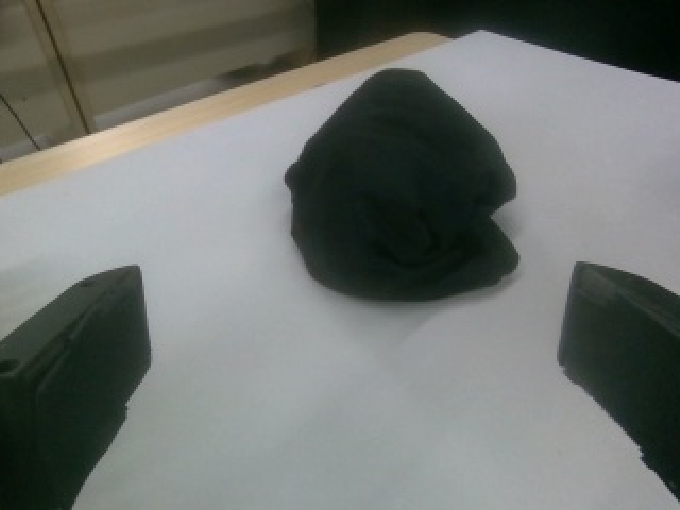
<question>Please give distance of the point at [13, 315] from the point at [83, 77]. Report lengths in cm.</question>
<answer>132.1 cm</answer>
<question>is the camera less than 40 cm away from the point at [347, 139]</question>
<answer>yes</answer>
<question>Depth ordering question: the point at [434, 107] in front of the point at [283, 128] relative to the camera?</question>
<answer>yes</answer>
<question>Okay, the point at [481, 372] versus the point at [83, 77]: which one's closer to the camera?</question>
<answer>the point at [481, 372]</answer>
<question>Report the depth value at the point at [215, 330]. Report lengths in cm.</question>
<answer>24.9 cm</answer>
